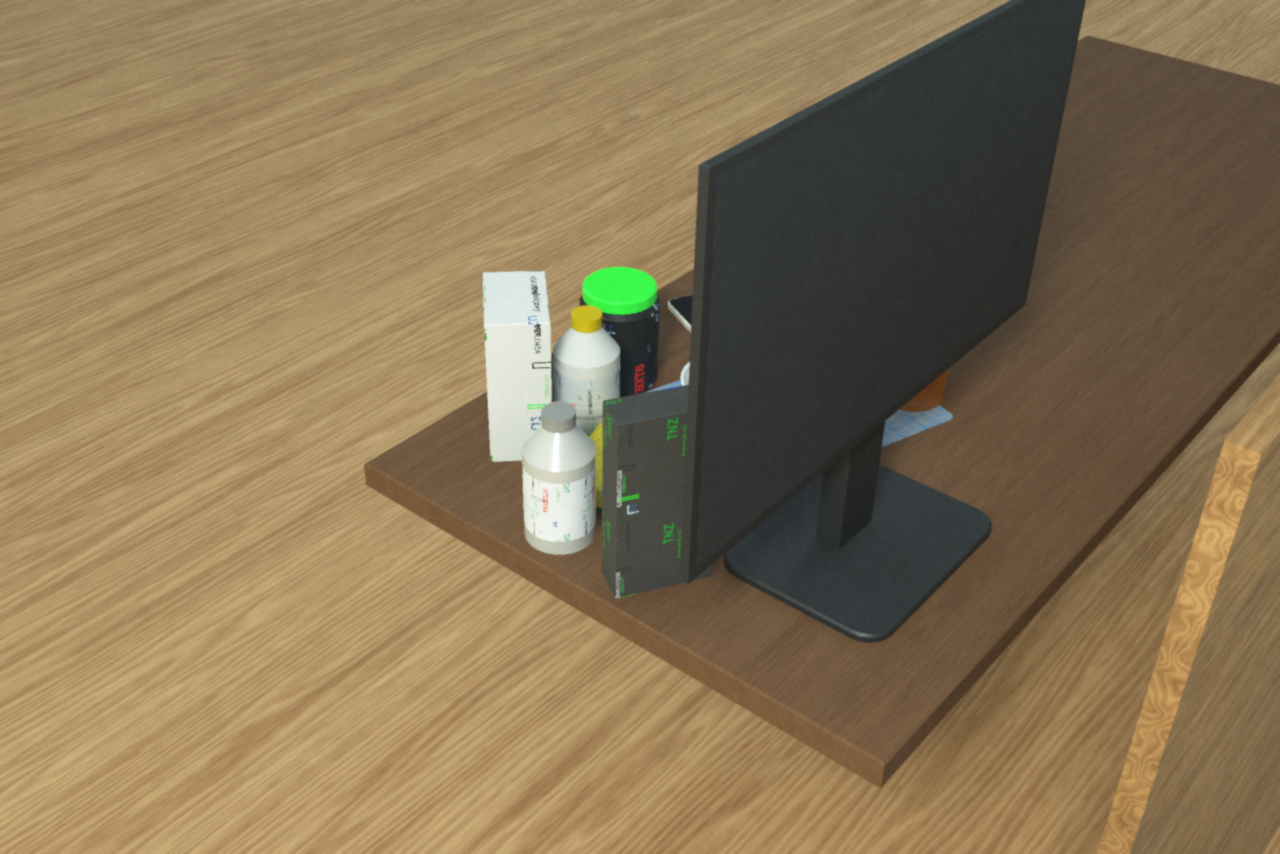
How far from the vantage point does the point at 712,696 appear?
7.110 feet

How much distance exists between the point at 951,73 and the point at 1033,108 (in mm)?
183

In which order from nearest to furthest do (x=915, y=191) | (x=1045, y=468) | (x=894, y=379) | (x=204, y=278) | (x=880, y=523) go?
(x=915, y=191) < (x=894, y=379) < (x=880, y=523) < (x=1045, y=468) < (x=204, y=278)

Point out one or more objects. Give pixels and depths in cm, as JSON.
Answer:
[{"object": "bottle", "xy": [559, 483], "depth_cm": 125.7}, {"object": "monitor", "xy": [862, 312], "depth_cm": 112.4}]

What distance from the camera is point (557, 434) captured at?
1250 millimetres

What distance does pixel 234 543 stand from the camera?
2.435 metres

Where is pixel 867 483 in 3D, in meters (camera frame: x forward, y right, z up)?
(1.293, 0.203, -0.050)

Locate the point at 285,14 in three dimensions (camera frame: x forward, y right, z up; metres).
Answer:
(4.540, -1.109, 1.291)

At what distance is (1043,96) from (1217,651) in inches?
20.93

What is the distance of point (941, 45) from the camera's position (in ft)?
3.469

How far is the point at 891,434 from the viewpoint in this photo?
1.466m

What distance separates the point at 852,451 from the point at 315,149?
9.132ft

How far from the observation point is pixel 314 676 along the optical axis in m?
2.185

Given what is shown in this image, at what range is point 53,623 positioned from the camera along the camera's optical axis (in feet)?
7.441

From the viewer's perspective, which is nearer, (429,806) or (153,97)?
(429,806)

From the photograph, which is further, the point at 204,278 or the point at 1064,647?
the point at 204,278

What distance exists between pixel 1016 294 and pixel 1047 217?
0.540 meters

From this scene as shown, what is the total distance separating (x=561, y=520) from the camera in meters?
1.281
